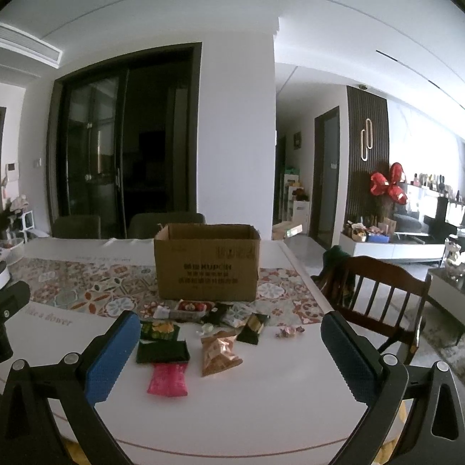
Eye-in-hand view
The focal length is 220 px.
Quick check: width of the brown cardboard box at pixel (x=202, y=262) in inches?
About 8.9 inches.
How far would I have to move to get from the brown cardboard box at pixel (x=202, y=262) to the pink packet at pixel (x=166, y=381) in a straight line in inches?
About 10.3 inches.
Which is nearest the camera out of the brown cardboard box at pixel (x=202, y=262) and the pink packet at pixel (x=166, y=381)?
The pink packet.
